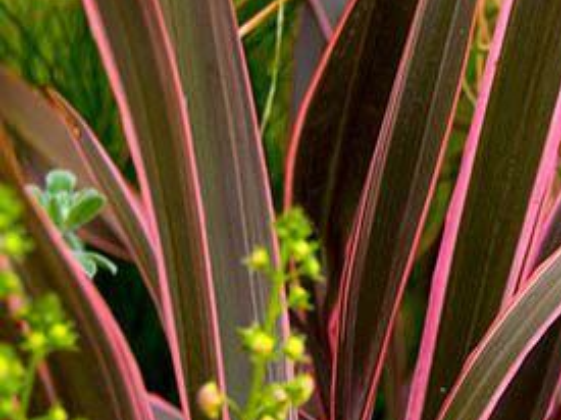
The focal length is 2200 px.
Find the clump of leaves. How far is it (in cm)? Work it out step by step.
Pixel: (74, 217)
Endpoints: (52, 172), (98, 270)
Apparent size = √((98 − 52)² + (270 − 172)²) = 108 px
True size ≈ 5.8 cm
Distance from the camera = focal length × true size / apparent size = 2200 × 5.8 / 108 = 118.1 cm
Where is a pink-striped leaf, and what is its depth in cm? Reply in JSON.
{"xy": [553, 302], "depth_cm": 119.8}
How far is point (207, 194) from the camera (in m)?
1.226
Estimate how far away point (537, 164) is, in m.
1.307
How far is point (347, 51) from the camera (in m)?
1.357
